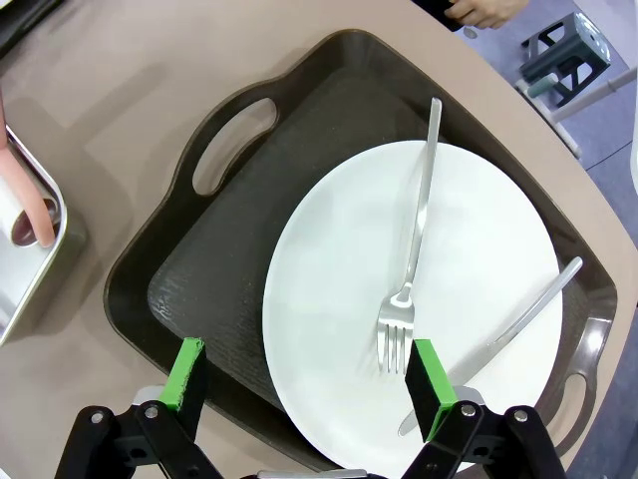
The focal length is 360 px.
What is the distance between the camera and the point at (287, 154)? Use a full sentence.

The image puts the point at (287, 154) at a depth of 25.6 centimeters.

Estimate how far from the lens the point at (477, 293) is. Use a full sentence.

The camera sees the point at (477, 293) at a depth of 25.8 centimeters.

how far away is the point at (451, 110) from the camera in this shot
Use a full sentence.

The image puts the point at (451, 110) at a depth of 26.5 centimeters.

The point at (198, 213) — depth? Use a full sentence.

The point at (198, 213) sits 23.5 centimeters from the camera.

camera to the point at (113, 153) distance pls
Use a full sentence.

By my estimate, the point at (113, 153) is 23.1 centimeters from the camera.

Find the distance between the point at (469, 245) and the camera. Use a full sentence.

In this image, the depth of the point at (469, 245) is roughly 26.1 centimeters.

